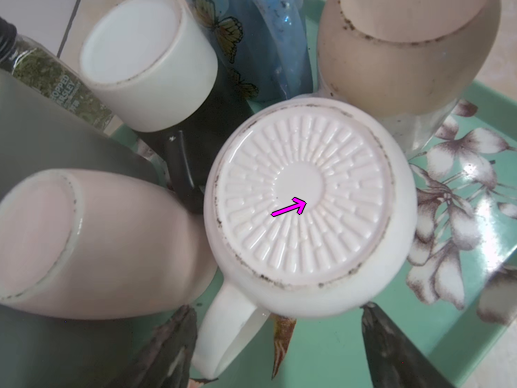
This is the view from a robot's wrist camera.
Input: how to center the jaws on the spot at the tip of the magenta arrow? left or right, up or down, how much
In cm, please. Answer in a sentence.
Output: That's 1.1 centimetres right and 4.2 centimetres up.
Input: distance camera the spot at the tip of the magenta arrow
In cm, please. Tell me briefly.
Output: 9.0 centimetres or so.
